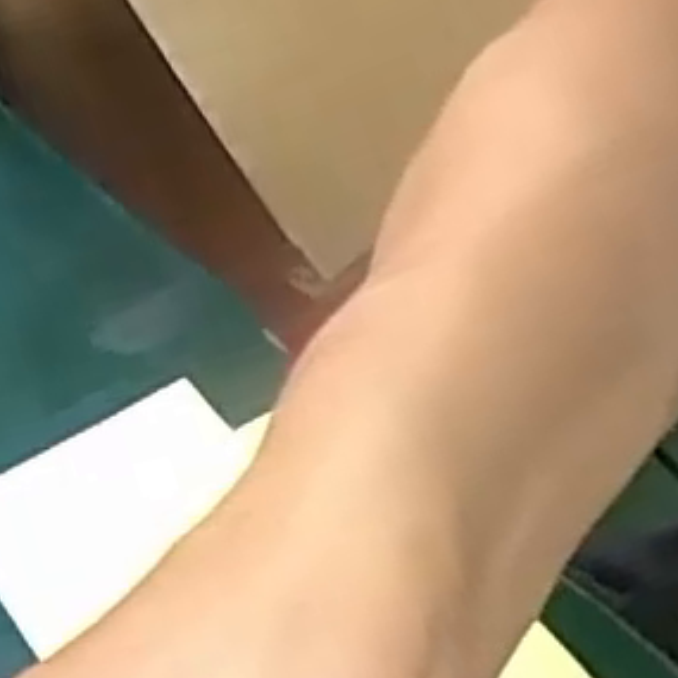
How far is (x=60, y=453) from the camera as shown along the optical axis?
0.416 m

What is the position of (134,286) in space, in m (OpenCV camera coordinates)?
(-0.062, -0.016, 0.453)

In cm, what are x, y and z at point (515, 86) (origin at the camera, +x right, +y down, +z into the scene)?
(3.8, -5.5, 33.6)

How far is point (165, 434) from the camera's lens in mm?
420

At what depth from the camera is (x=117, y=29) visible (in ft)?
1.942

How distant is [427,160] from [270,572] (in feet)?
0.496

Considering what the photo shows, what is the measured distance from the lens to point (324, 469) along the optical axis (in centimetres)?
20.7

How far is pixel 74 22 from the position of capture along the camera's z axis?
0.584 m

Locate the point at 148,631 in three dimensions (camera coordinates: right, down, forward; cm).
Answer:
(-2.3, 3.6, 18.3)

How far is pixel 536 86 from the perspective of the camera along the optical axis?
329 millimetres

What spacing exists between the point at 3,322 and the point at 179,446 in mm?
70

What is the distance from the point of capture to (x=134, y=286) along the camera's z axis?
0.453m

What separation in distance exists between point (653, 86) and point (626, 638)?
0.130 meters

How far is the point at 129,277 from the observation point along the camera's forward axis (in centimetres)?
45.5

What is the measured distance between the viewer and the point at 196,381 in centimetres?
43.1
